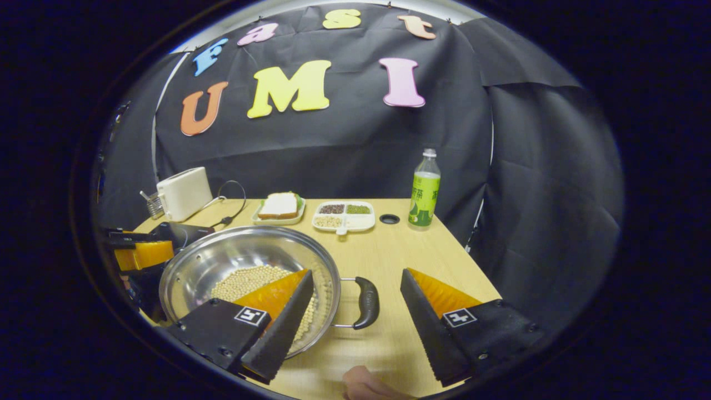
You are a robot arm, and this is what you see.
the depth at the pot at (223, 261)?
1: 0.238 m
2: 1.837 m
3: 0.470 m
4: 0.929 m
1: 0.238 m

Of the two, the point at (392, 300) and the point at (466, 263), which one is farther back?
1: the point at (392, 300)
2: the point at (466, 263)
2: the point at (466, 263)

From the camera, how far is the point at (322, 79)?
1: 0.295 m
2: 0.545 m
2: 0.545 m

Nearer to camera: the point at (216, 247), or the point at (396, 206)?
1: the point at (396, 206)
2: the point at (216, 247)
2: the point at (216, 247)

Please report the distance between the lens and the point at (275, 188).
1: 1.170 m
2: 0.683 m
2: 0.683 m

depth from camera for the point at (397, 155)
1: 0.677 m
2: 1.455 m
3: 0.315 m
1: 0.677 m

